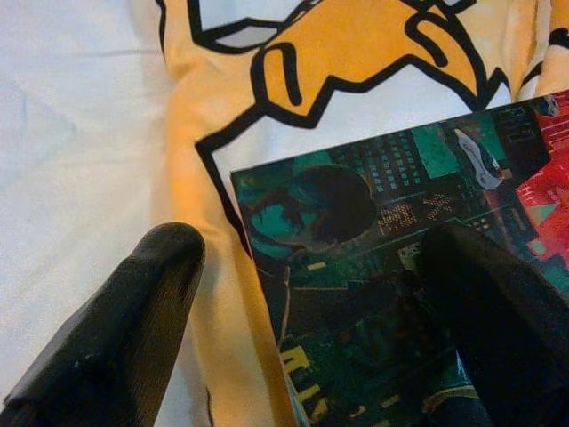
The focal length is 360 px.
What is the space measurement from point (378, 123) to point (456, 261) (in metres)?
0.068

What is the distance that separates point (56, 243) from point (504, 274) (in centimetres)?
13.8

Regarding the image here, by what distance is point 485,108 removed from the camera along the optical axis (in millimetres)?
142

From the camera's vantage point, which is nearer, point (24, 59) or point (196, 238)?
point (196, 238)

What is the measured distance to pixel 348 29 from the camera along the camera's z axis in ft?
0.512

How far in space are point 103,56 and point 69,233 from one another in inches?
3.60

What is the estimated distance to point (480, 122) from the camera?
131 millimetres

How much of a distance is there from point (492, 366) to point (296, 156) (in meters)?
0.079

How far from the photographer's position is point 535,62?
5.92 inches

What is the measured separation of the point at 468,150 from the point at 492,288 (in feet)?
0.228

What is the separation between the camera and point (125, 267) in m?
0.073

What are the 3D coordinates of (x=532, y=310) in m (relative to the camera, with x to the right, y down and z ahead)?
(0.043, 0.017, 0.063)

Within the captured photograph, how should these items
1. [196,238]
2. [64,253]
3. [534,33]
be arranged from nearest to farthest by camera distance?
[196,238], [64,253], [534,33]

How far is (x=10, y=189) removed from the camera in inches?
5.47

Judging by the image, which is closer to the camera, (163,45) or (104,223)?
(104,223)

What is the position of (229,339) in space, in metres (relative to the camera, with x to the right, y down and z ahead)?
(-0.017, 0.037, 0.104)

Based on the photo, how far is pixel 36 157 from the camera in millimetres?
146

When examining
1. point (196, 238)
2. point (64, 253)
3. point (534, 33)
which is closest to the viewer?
point (196, 238)

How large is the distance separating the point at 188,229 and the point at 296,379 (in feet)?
0.153

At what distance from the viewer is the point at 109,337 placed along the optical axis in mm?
58

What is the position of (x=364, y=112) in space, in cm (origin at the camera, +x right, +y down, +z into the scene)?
(2.9, -3.8, 13.7)

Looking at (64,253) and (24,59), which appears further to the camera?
(24,59)

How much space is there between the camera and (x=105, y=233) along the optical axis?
0.130 metres
